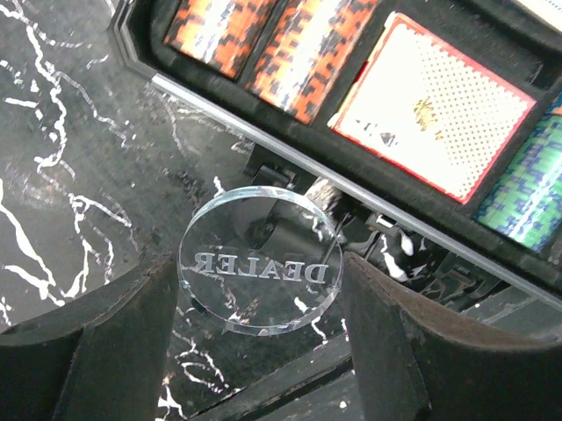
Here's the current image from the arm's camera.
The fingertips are 9.5 centimeters off the tabletop.
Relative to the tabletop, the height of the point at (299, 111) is 4.6 centimeters.
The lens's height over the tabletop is 23.5 centimeters.
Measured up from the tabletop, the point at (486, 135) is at 2.9 centimeters.
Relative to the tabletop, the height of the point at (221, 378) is 0.0 centimeters.
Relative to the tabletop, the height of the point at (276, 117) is 4.2 centimeters.
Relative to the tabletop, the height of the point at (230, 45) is 4.6 centimeters.
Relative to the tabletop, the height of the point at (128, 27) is 5.0 centimeters.
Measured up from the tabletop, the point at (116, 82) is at 0.0 centimeters.
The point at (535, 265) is 4.2 centimeters above the tabletop.
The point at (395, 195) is 4.5 centimeters above the tabletop.
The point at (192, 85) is 4.2 centimeters above the tabletop.
